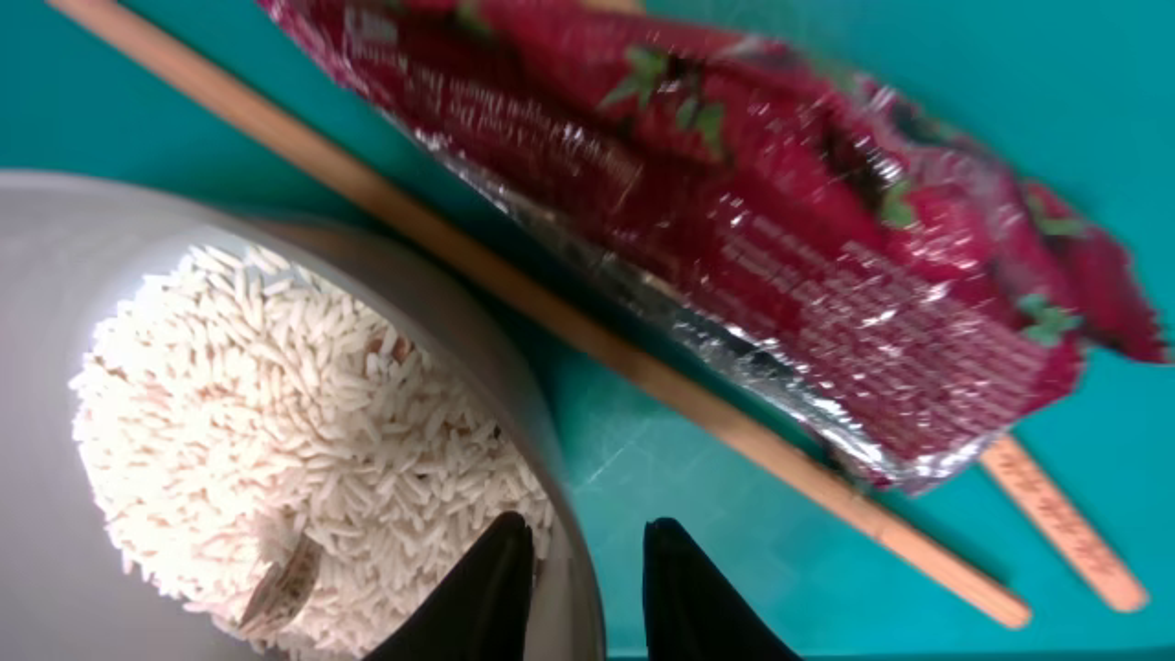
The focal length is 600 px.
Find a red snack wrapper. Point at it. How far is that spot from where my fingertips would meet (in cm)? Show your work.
Where the fingertips would meet: pixel (583, 543), depth ≈ 9.5 cm
Red snack wrapper: pixel (878, 278), depth ≈ 7.8 cm
Ahead = object depth - fingertip depth = 7.8 - 9.5 = -1.7 cm
Right of the fingertips ≈ 3.9 cm
Down from the fingertips ≈ -4.1 cm
Distance = √(ahead² + right² + down²) = √((-1.7)² + 3.9² + (-4.1)²) = 5.9 cm
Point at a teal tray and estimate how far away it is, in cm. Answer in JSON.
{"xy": [1041, 72], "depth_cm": 9.2}
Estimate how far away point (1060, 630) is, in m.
0.13
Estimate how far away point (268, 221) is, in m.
0.10
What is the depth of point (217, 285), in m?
0.10
